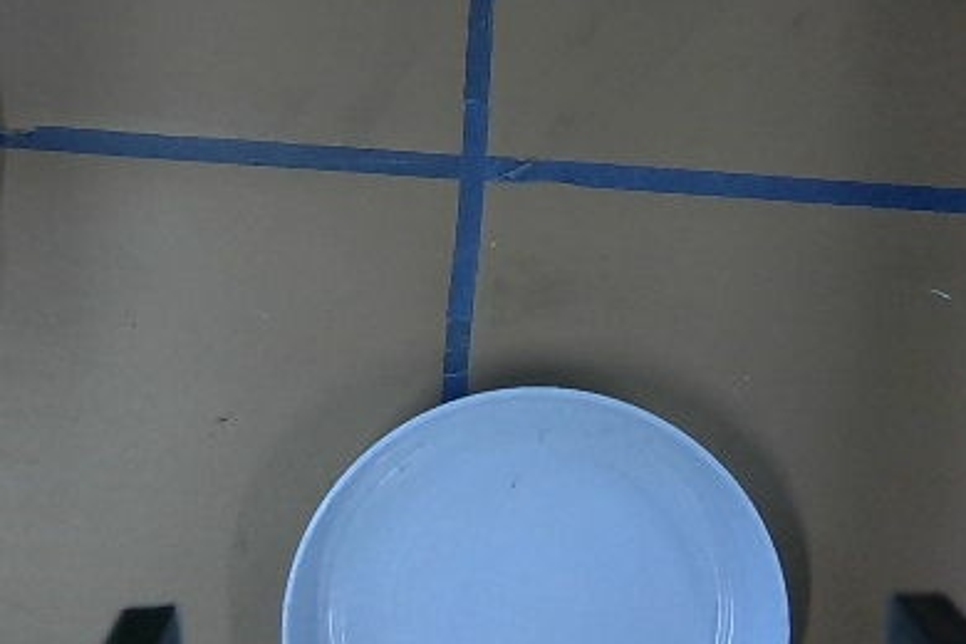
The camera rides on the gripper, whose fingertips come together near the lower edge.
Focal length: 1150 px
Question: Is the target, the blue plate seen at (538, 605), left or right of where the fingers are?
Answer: right

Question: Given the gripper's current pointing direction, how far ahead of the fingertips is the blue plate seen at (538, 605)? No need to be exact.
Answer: 31 cm

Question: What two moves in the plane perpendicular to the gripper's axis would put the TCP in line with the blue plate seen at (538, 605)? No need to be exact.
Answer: right 3 cm, down 14 cm

